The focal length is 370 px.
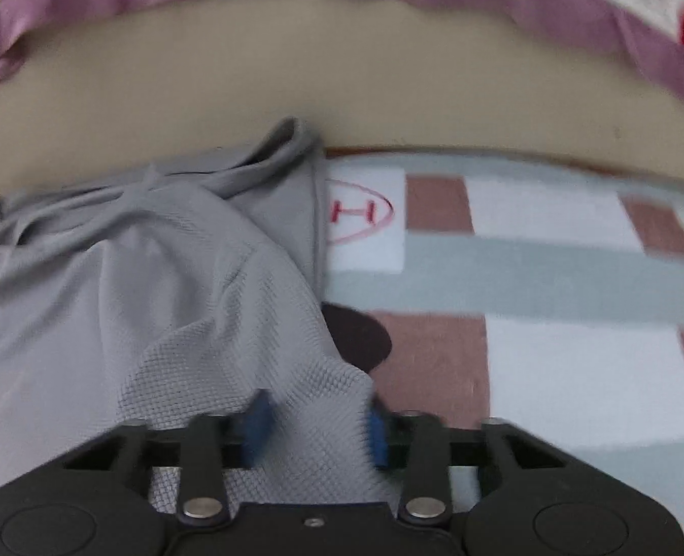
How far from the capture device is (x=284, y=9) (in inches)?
8.82

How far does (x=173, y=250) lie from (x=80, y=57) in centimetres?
24.0

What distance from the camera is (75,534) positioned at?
3.7 centimetres

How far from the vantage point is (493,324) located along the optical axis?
0.174 m

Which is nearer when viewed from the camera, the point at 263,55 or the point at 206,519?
the point at 206,519

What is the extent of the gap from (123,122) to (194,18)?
0.136 metres

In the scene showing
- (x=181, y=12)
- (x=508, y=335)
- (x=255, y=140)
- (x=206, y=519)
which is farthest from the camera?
(x=255, y=140)

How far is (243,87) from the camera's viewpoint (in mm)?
278

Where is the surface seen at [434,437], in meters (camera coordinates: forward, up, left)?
(0.080, -0.036, -0.022)

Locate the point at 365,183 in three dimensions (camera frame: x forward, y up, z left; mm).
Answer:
(265, 67, -17)

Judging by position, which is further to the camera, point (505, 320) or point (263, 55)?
point (263, 55)

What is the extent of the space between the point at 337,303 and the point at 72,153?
36.8 cm

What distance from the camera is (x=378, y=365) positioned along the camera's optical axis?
166 mm

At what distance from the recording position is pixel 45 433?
0.460 ft

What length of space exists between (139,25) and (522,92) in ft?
1.011

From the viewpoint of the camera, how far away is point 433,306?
18.6cm

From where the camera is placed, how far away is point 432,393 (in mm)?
154

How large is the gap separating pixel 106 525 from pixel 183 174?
300 mm

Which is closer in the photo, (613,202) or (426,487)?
(426,487)

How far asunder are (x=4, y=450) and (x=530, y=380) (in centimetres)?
27.4

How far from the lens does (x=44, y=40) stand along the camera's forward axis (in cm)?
22.7

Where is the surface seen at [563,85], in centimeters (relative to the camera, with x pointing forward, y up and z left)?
(23.6, 15.5, -17.6)

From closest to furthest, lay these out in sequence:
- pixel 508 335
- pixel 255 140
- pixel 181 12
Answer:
1. pixel 508 335
2. pixel 181 12
3. pixel 255 140
